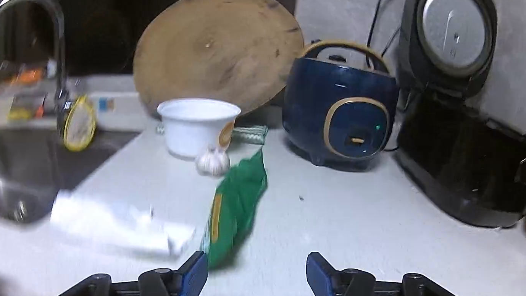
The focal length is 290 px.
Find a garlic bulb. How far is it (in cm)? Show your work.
Position in the image: (214, 163)
Edge pixels: (195, 162), (229, 162)
Apparent size = 229 − 195 = 34 px
True size ≈ 5.2 cm
Depth = focal length × true size ÷ apparent size = 290 × 5.2 ÷ 34 = 44.4 cm
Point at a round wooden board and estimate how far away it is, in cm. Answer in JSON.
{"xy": [229, 44], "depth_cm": 56.1}
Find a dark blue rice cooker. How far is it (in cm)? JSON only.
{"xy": [339, 108], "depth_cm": 42.0}
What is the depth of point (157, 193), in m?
0.376
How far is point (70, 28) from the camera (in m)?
0.568
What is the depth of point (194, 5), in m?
0.551
